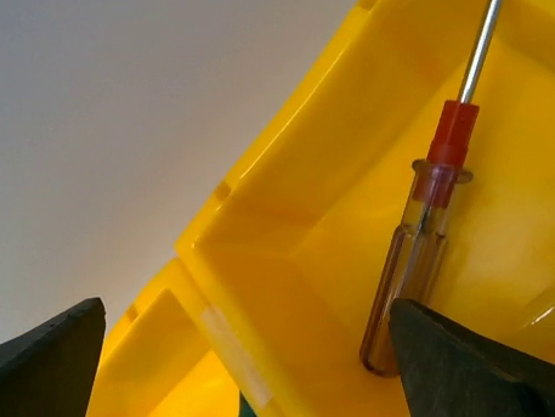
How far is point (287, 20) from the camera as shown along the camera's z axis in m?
0.266

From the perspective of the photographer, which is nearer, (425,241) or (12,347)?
(12,347)

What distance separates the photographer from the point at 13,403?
88mm

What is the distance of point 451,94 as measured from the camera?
0.229 meters

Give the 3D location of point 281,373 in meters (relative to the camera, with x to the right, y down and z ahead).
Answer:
(0.001, 0.060, 0.171)

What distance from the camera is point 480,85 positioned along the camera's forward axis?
22.2 centimetres

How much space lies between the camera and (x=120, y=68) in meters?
0.273

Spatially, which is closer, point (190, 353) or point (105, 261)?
point (190, 353)

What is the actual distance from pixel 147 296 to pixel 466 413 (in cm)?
15.0

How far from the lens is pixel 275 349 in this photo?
0.179m

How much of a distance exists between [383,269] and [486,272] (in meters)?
0.046

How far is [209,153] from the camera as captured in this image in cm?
29.5

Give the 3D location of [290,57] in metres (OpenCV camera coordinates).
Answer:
(0.007, -0.082, 0.267)

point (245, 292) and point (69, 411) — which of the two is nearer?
point (69, 411)

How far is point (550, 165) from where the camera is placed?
0.664ft

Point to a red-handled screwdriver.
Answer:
(428,236)

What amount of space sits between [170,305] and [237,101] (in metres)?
0.128

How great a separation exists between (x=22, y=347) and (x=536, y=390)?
0.326 feet
